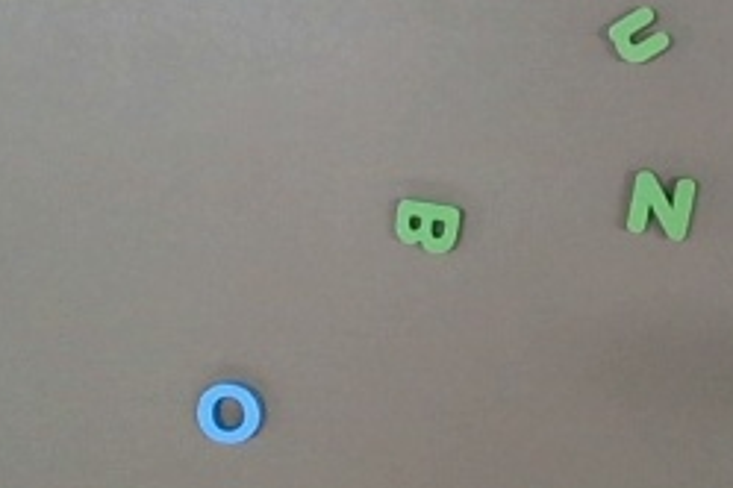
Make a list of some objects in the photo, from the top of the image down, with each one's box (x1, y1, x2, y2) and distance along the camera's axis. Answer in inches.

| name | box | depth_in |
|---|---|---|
| green letter N | [627, 171, 698, 241] | 22.6 |
| blue letter O | [197, 382, 265, 444] | 23.4 |

